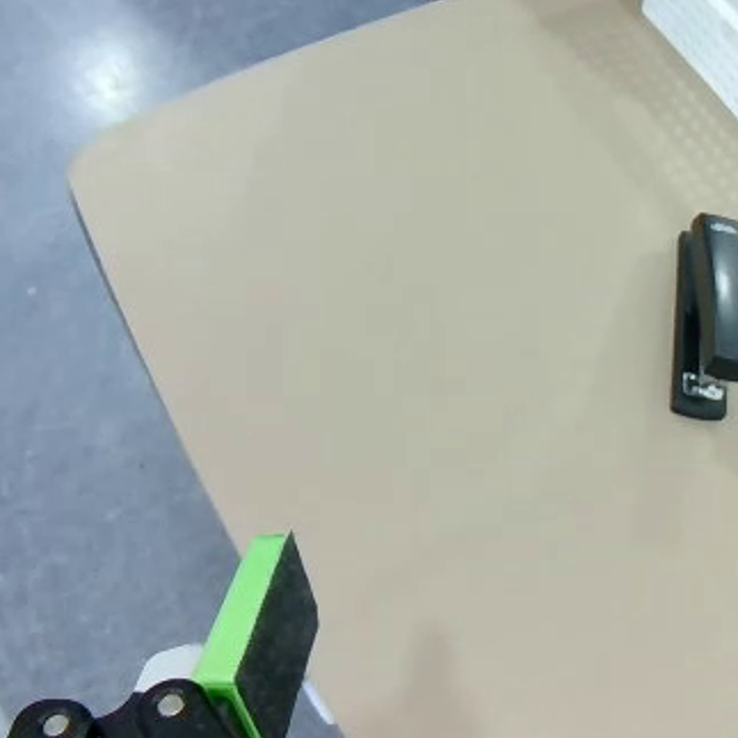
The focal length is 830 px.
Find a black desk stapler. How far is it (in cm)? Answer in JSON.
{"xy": [718, 318], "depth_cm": 42.4}
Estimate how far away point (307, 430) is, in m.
0.426
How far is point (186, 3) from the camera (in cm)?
172.8
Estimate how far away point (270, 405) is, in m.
0.429
